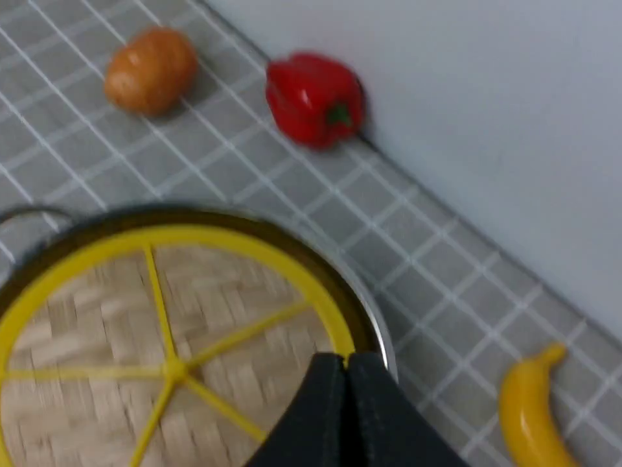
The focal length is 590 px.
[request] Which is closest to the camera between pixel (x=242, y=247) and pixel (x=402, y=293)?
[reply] Pixel (x=242, y=247)
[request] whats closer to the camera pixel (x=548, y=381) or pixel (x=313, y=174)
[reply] Pixel (x=548, y=381)
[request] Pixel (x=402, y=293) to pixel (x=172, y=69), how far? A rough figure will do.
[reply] 11 in
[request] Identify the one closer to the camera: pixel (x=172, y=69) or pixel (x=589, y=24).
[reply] Pixel (x=589, y=24)
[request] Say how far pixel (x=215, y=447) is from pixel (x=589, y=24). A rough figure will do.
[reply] 12 in
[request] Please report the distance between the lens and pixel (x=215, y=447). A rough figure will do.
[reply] 13 in
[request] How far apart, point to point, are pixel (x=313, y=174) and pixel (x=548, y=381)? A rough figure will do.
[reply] 10 in
